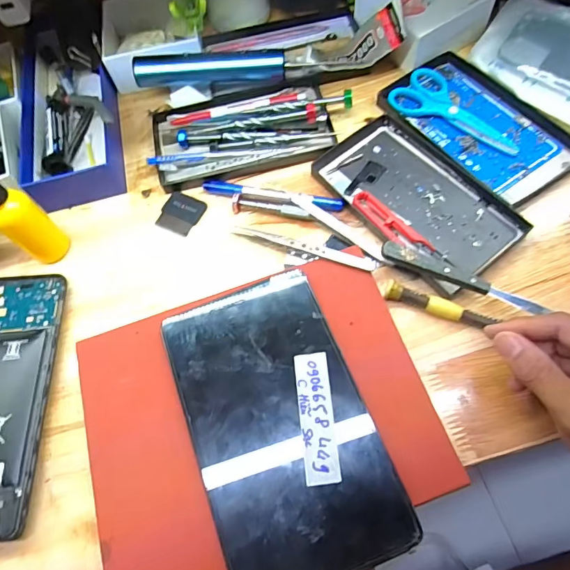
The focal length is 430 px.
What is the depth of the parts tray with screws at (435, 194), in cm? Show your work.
Opposite edges: (344, 139), (497, 259)
Physical size parallel to the image plane ≈ 17.6 cm
Apparent size = √((497 - 344)² + (259 - 139)²) = 194 px
Depth = focal length · physical size / apparent size = 430 · 17.6 / 194 = 39.0 cm
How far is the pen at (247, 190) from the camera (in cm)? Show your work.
Opposite edges: (202, 185), (345, 205)
Physical size parallel to the image plane ≈ 13.2 cm
Apparent size = √((345 - 202)² + (205 - 185)²) = 144 px
Depth = focal length · physical size / apparent size = 430 · 13.2 / 144 = 39.4 cm
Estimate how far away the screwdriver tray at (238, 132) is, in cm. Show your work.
Opposite edges: (153, 146), (353, 103)
Physical size parallel to the image plane ≈ 20.6 cm
Apparent size = √((353 - 153)² + (146 - 103)²) = 205 px
Depth = focal length · physical size / apparent size = 430 · 20.6 / 205 = 43.2 cm
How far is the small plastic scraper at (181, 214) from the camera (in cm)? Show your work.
Opposite edges: (163, 205), (198, 221)
Physical size parallel to the image plane ≈ 3.7 cm
Apparent size = √((198 - 163)² + (221 - 205)²) = 38 px
Depth = focal length · physical size / apparent size = 430 · 3.7 / 38 = 41.9 cm
